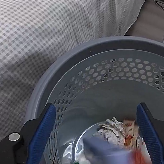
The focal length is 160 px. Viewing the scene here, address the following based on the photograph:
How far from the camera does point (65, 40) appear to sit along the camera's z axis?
23.4 centimetres

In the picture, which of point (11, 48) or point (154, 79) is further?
point (154, 79)

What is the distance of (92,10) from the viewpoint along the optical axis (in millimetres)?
277

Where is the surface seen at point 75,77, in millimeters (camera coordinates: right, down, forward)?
(-9, -6, 225)

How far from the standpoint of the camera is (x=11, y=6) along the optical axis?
18.1cm

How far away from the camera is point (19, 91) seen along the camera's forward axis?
190 millimetres

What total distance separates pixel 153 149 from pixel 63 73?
0.144 metres

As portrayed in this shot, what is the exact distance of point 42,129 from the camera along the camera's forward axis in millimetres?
94

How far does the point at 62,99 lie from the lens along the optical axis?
224mm

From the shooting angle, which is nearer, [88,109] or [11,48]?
[11,48]

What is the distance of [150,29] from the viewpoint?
3.167 feet

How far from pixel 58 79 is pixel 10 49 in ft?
0.223

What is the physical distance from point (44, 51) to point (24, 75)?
0.136 ft

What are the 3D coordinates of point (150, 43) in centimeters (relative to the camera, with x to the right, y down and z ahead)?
(10.4, -5.8, 21.5)

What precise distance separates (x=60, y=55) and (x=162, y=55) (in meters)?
0.159

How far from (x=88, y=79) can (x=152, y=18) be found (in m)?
1.087

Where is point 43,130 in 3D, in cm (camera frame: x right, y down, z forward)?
(-2.5, 3.1, 9.4)

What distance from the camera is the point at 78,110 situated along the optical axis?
0.286 m

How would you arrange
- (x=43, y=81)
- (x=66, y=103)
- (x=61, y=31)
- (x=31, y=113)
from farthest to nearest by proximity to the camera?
(x=66, y=103) > (x=61, y=31) > (x=43, y=81) > (x=31, y=113)

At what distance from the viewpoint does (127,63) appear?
0.250 m

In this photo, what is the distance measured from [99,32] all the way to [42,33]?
0.692 feet

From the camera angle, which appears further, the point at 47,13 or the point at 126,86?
the point at 126,86

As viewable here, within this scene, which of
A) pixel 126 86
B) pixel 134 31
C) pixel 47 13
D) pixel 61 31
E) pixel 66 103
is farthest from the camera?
pixel 134 31
